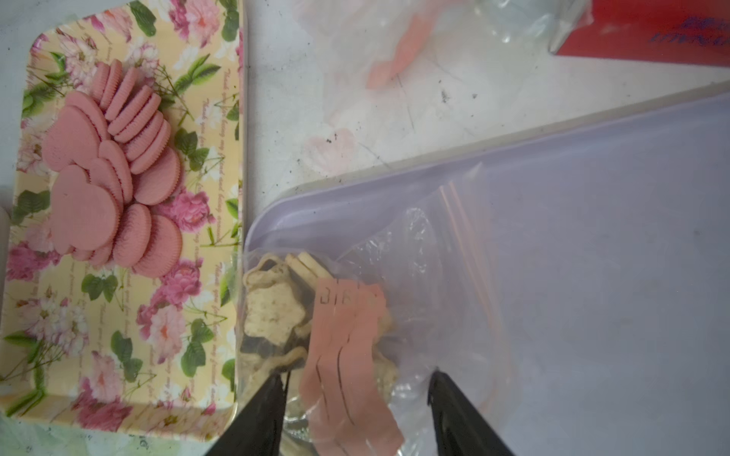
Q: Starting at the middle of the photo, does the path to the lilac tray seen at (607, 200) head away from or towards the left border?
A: away from
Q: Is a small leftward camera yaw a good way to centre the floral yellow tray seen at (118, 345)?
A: yes
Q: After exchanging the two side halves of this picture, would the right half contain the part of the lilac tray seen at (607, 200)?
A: no
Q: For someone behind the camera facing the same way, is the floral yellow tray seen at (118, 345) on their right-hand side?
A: no
